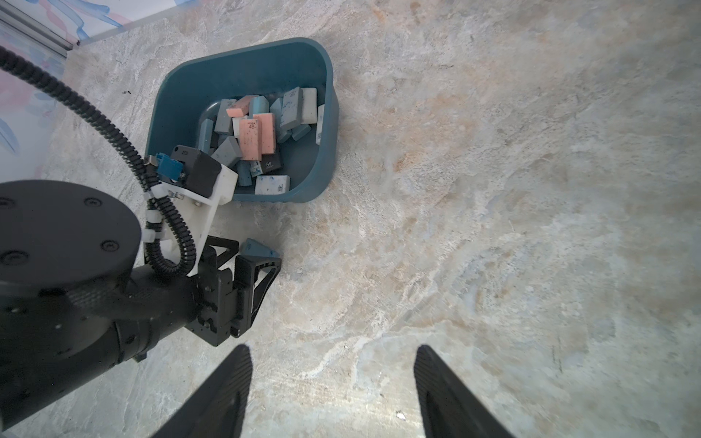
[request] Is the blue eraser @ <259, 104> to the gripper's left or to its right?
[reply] It's left for the blue eraser @ <259, 104>.
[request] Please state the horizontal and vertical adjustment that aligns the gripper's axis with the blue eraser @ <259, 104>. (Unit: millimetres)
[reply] It's 98 mm left and 70 mm up.
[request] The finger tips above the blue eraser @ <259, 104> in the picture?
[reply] No.
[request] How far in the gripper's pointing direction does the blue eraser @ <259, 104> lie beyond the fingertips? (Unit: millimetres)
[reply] Estimated 276 mm.
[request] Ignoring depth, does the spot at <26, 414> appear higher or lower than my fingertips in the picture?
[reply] The spot at <26, 414> is lower in the picture.
